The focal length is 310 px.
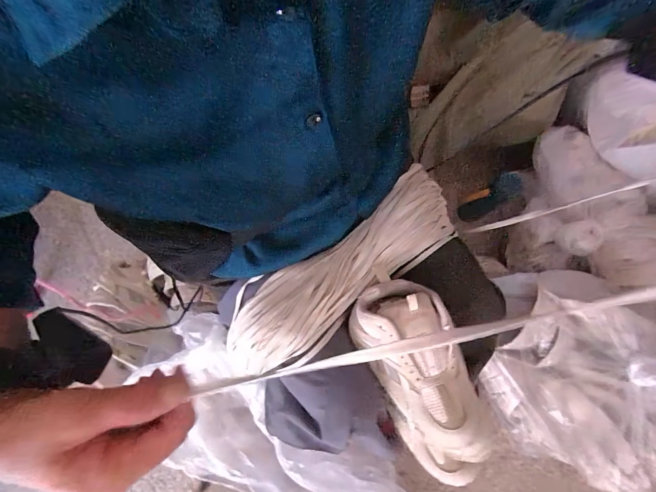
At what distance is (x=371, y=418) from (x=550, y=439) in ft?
1.786

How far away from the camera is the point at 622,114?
2.342ft

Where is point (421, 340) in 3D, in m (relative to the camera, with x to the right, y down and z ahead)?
(0.050, 0.051, 0.166)

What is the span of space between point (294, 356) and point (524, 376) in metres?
0.510

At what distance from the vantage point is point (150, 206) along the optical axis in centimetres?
31.6

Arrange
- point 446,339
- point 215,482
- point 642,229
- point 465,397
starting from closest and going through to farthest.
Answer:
point 446,339
point 465,397
point 215,482
point 642,229

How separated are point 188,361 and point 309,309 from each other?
23.9 centimetres

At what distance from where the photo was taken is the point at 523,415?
2.288 ft

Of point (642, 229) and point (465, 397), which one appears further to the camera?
point (642, 229)

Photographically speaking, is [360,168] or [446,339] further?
[360,168]

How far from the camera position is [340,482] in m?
0.552

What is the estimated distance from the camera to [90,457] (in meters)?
0.178

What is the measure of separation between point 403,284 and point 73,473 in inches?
14.51

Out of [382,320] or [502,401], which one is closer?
[382,320]

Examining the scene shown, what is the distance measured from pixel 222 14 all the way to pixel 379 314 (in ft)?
1.252

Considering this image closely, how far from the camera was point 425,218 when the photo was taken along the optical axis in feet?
1.494

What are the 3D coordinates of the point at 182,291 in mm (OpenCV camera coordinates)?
(-349, 109, 737)

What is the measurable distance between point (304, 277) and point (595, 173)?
0.732 m

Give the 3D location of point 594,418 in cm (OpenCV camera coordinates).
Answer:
(51.8, 33.6, 59.8)

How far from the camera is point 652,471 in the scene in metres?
0.540

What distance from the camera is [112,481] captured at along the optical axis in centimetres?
17.9

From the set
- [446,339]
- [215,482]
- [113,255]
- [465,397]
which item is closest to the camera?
[446,339]

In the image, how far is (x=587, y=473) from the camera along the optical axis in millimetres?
588
